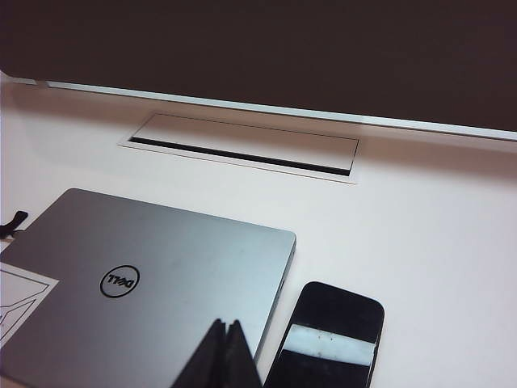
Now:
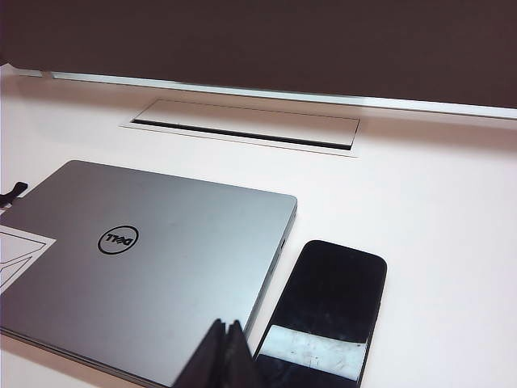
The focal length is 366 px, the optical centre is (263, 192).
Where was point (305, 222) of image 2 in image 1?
[304, 258]
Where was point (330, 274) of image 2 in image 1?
[329, 320]
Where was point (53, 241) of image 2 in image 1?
[56, 282]
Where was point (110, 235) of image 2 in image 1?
[111, 276]
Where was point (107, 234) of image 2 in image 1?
[109, 275]
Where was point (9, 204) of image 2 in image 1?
[10, 236]
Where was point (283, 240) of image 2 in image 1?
[282, 281]
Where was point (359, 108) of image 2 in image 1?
[358, 126]
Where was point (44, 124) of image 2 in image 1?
[41, 141]
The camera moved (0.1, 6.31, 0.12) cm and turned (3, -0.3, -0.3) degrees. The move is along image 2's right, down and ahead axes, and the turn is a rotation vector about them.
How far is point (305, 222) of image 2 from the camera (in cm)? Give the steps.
Match in image 1: (304, 258)
Lens distortion: small
Without the rotation = (304, 258) rotated by (-3, 0.3, 0.3) degrees = (306, 278)
Shift in y = 278 - 222 = 56 px
Pixels from centre = 278 - 192 = 86 px
Depth = (focal length * move down - pixels from centre * move ahead) / shift = (366 * 6.31 - 86 * 0.12) / 56 = (2309.46 - 10.32) / 56 = 2299.14 / 56 = 41.1 cm
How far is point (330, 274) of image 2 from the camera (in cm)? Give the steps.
Match in image 1: (329, 320)
Lens distortion: small
Without the rotation = (329, 320) rotated by (-3, 0.3, 0.3) degrees = (332, 342)
Shift in y = 342 - 274 = 68 px
Pixels from centre = 342 - 192 = 150 px
Depth = (focal length * move down - pixels from centre * move ahead) / shift = (366 * 6.31 - 150 * 0.12) / 68 = (2309.46 - 18) / 68 = 2291.46 / 68 = 33.7 cm
